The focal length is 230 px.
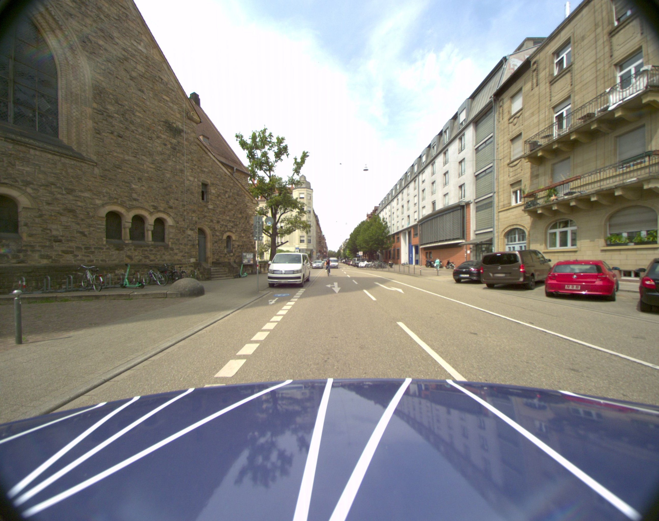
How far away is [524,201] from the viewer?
1759 centimetres

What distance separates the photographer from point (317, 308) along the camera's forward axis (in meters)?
7.91

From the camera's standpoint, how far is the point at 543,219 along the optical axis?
1552 centimetres

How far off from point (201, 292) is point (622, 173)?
66.7 ft

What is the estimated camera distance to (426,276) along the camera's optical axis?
67.9 feet

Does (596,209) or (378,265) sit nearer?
(596,209)

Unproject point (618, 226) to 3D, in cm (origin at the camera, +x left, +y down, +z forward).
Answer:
(-1444, -183, 1161)

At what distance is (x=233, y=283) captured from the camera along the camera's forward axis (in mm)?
14779

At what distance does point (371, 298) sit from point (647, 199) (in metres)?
13.3

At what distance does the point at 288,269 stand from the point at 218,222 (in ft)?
31.0

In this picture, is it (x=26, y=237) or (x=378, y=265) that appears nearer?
(x=26, y=237)

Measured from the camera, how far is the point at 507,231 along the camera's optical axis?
1935 centimetres

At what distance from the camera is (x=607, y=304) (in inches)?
312

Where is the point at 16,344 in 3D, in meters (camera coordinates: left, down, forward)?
(5.87, 1.52, 4.32)

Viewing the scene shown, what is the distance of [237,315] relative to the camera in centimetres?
717

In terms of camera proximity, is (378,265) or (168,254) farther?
(378,265)

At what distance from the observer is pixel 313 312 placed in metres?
7.33

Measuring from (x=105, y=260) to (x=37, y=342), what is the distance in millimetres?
8463

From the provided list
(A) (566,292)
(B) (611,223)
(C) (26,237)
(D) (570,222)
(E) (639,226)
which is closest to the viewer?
(A) (566,292)

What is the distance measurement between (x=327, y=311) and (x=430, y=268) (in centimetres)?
2857

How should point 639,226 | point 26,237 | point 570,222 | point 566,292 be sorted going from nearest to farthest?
point 566,292 → point 26,237 → point 639,226 → point 570,222

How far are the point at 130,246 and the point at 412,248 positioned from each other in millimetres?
41053

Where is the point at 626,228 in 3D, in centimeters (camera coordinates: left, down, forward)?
(-1448, -170, 1134)
